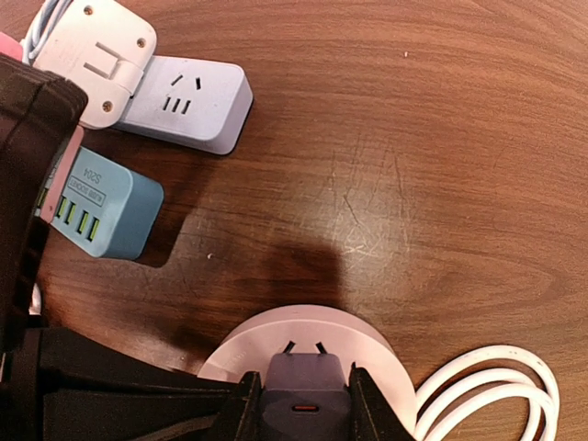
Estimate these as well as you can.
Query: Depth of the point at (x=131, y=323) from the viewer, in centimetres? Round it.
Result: 16 cm
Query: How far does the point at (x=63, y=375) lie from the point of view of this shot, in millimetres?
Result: 64 mm
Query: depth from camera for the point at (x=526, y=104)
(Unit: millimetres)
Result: 151 mm
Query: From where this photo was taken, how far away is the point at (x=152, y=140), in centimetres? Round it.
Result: 17 cm
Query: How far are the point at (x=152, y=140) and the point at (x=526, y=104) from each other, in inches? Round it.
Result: 9 in
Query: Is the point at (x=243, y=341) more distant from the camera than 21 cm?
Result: Nope
